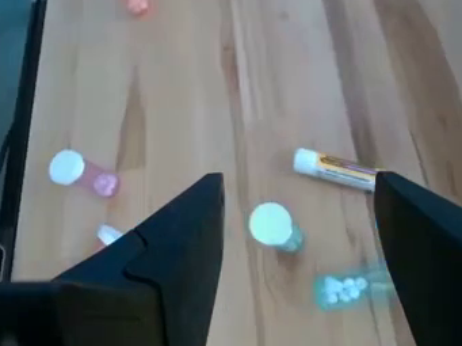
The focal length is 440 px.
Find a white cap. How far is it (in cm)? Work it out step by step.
Location: (68, 162)
Opposite edges: (53, 180), (79, 154)
Size in pixels = √((79 - 53)² + (180 - 154)²) = 37 px
Actual size ≈ 2.7 cm
Distance from the camera = focal length × actual size / size in pixels = 440 × 2.7 / 37 = 32.1 cm
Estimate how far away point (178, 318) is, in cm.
6.6
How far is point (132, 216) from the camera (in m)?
0.370
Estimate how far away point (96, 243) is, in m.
0.368
